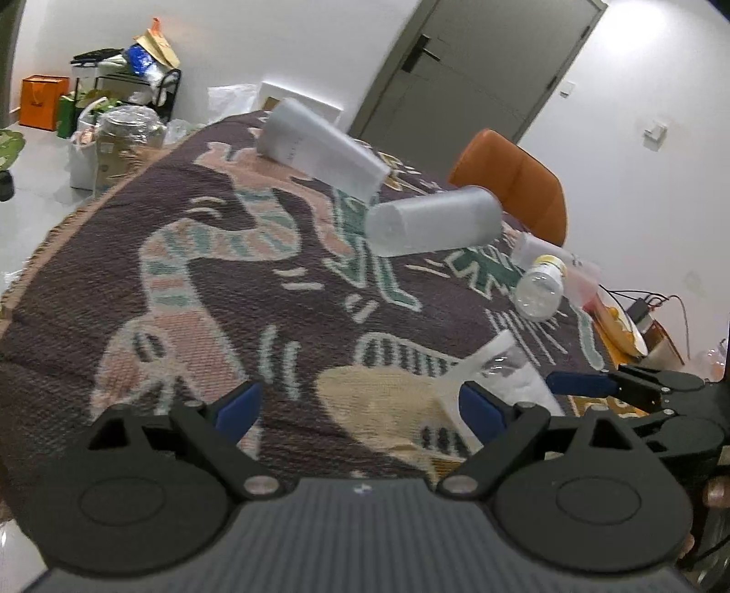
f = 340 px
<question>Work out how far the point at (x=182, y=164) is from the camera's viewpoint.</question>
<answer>~0.287 m.</answer>
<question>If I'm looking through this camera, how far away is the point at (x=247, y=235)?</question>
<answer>~0.265 m.</answer>
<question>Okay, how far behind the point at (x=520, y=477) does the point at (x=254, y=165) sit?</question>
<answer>~0.286 m.</answer>
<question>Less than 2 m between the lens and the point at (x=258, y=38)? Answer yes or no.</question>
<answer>Yes.</answer>
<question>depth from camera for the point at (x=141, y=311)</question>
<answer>~0.172 m.</answer>
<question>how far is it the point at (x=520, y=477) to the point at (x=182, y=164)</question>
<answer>~0.359 m.</answer>
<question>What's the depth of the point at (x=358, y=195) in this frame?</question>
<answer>~0.386 m.</answer>
